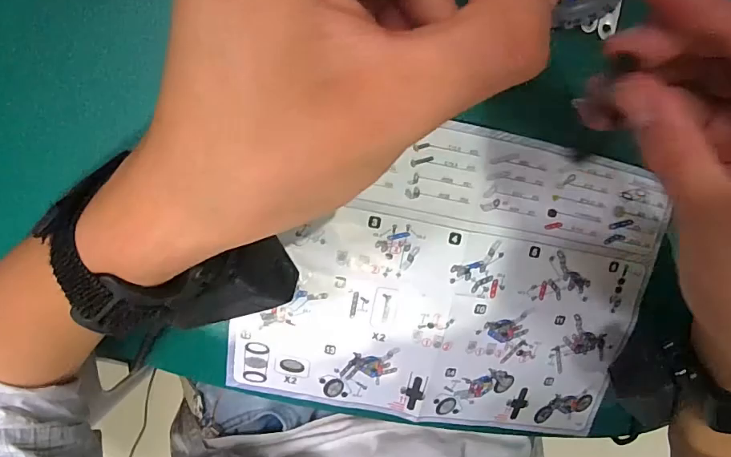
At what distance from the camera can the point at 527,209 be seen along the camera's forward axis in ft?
0.792

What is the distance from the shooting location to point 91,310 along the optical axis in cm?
15.6

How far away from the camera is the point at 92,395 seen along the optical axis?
2.115ft

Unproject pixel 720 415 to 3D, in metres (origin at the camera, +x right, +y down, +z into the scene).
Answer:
(0.176, 0.089, 0.184)

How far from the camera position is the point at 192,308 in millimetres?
199

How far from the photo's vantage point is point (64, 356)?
21.2 cm

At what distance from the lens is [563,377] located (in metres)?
0.269

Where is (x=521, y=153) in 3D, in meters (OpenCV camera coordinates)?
(0.077, -0.038, 0.235)

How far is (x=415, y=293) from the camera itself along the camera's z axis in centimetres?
25.2

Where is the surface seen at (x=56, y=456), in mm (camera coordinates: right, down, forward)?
(-166, 123, 208)

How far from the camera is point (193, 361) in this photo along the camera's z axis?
0.272 meters

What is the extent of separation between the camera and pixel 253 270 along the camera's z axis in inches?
7.92
